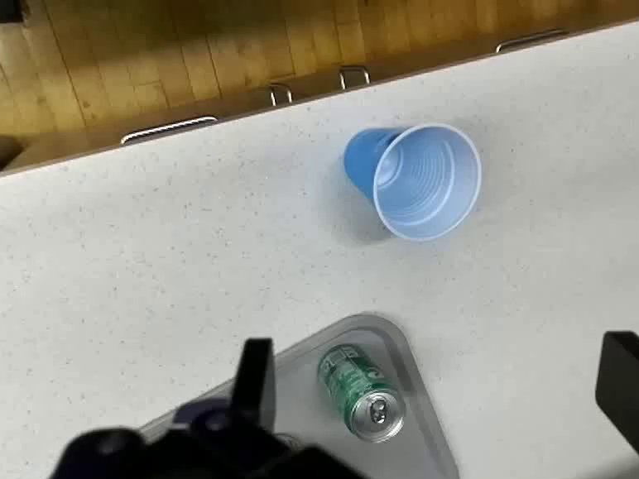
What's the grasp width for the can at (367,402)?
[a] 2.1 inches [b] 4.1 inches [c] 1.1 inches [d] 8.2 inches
a
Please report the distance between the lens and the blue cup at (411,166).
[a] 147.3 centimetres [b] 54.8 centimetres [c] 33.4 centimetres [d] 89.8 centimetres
b
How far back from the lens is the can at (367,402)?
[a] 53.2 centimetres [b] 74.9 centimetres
a
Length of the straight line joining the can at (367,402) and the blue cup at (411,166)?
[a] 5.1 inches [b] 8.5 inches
b
